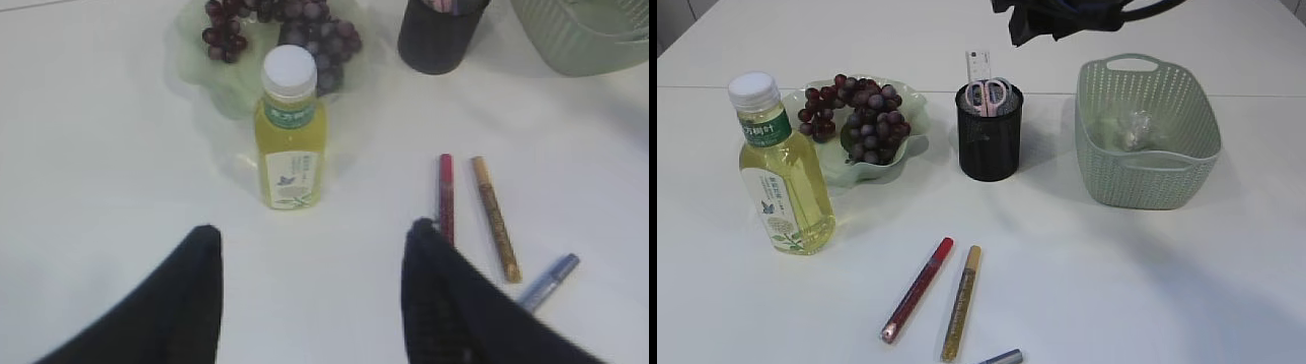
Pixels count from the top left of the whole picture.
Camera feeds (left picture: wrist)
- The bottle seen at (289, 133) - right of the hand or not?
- No.
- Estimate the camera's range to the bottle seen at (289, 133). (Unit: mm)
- 444 mm.
